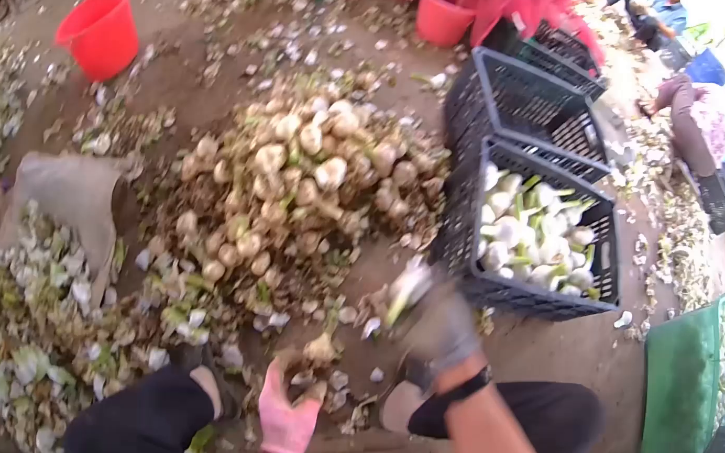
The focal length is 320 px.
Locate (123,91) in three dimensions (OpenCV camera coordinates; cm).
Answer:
(-80.2, -43.7, 77.9)

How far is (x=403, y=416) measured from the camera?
23.32 inches

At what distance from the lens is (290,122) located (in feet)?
1.99

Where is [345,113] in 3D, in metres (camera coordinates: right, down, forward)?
(-0.038, -0.244, 0.669)

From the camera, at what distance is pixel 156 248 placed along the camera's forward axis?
617 millimetres

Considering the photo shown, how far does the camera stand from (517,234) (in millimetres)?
591

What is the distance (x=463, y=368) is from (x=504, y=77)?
868 mm

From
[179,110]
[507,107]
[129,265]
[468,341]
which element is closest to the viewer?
[468,341]

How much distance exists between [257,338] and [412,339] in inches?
14.67

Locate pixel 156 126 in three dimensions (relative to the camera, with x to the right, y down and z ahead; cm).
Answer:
(-58.4, -27.6, 73.9)

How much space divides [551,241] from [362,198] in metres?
0.45

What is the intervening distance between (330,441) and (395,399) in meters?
0.18

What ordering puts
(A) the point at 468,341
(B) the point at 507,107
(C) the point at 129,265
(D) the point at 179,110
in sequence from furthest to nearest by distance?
(B) the point at 507,107 → (D) the point at 179,110 → (C) the point at 129,265 → (A) the point at 468,341

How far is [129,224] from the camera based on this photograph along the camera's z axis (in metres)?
0.65

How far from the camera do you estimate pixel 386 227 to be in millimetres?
751

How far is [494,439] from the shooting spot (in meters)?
0.29

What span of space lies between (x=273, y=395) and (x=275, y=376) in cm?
2.6

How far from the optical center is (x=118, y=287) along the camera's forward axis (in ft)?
1.92

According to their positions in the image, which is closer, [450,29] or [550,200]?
[550,200]

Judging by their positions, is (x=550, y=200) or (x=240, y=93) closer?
(x=550, y=200)

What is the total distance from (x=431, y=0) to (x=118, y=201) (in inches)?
44.20

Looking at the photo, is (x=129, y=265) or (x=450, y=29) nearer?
(x=129, y=265)

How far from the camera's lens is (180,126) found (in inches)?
30.13
